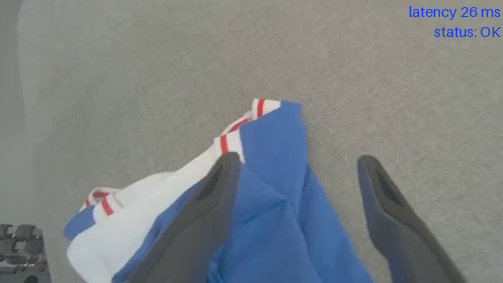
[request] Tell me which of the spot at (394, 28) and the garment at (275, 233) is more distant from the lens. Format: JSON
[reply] {"value": "spot at (394, 28)"}
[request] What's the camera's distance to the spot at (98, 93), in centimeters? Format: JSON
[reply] {"value_cm": 32.1}
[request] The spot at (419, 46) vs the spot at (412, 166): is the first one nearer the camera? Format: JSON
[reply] {"value": false}
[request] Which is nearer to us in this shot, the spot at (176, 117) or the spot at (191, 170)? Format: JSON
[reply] {"value": "spot at (191, 170)"}
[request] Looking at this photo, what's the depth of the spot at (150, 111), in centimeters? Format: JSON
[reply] {"value_cm": 28.5}
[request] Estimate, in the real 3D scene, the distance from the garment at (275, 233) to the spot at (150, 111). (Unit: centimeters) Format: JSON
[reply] {"value_cm": 17.3}
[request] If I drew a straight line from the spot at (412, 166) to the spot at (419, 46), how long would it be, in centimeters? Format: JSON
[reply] {"value_cm": 12.1}
